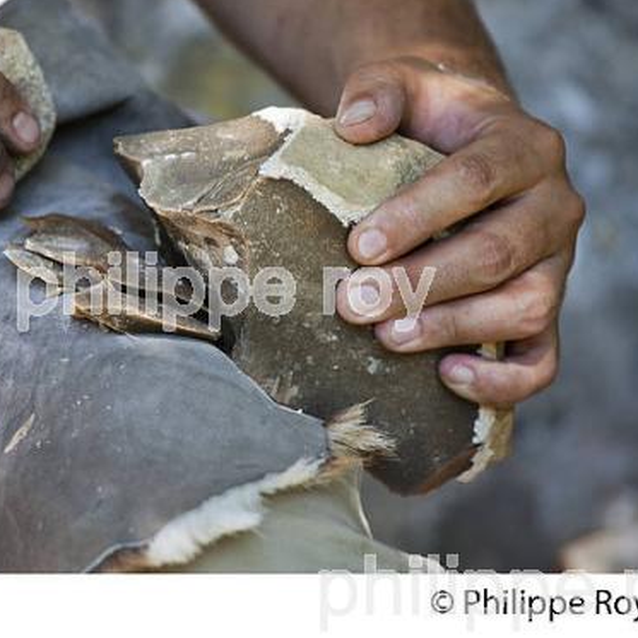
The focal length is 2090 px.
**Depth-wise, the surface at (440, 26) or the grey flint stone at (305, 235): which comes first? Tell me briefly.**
The grey flint stone at (305, 235) sits closer.

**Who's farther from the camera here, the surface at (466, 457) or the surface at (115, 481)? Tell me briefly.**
My answer is the surface at (466, 457).

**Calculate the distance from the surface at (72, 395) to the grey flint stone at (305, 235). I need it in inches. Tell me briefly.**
Roughly 3.9 inches in a straight line.

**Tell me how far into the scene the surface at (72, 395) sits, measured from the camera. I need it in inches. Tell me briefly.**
Approximately 26.2 inches.

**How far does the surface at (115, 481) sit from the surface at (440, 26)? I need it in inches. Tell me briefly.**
It's about 12.3 inches.

